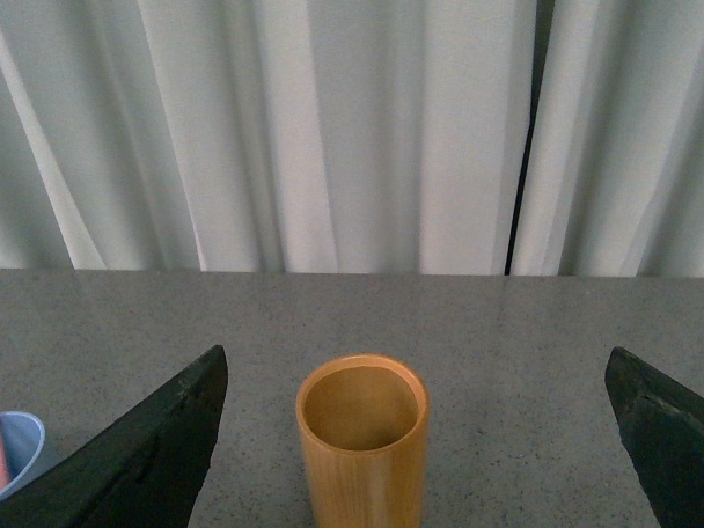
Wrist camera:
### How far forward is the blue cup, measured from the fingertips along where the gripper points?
Around 5.4 inches

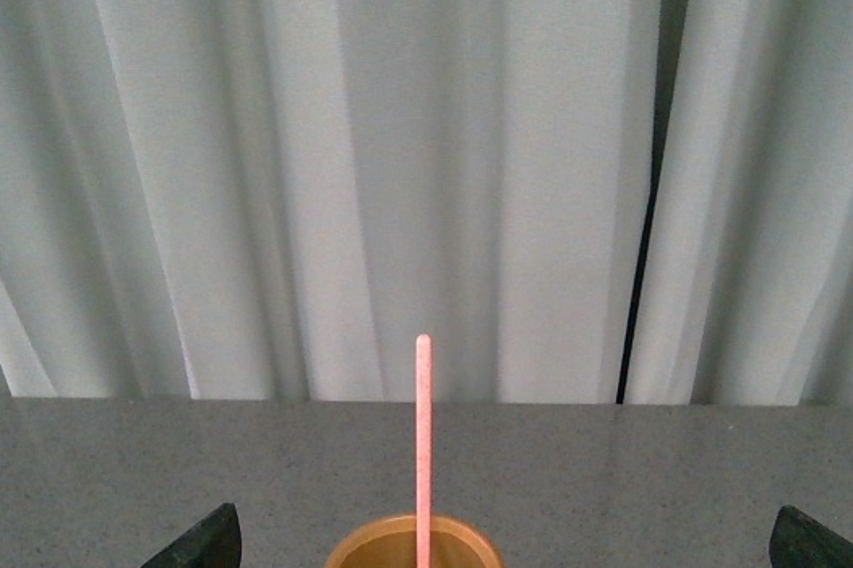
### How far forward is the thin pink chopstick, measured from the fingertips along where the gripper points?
Around 7.4 inches

